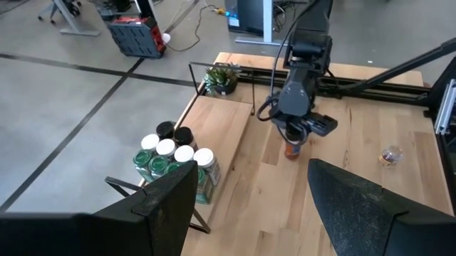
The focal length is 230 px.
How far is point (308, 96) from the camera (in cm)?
41.8
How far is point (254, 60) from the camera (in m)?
0.962
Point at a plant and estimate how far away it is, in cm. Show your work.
Location: (221, 77)
Endpoints: (204, 81), (236, 81)
Apparent size = 236 - 204 = 32 px
Real size ≈ 11.6 cm
Distance from the camera = focal length * real size / apparent size = 230 * 11.6 / 32 = 83.4 cm
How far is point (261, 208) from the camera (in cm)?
57.6
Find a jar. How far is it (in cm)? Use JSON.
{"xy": [204, 157], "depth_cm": 50.9}
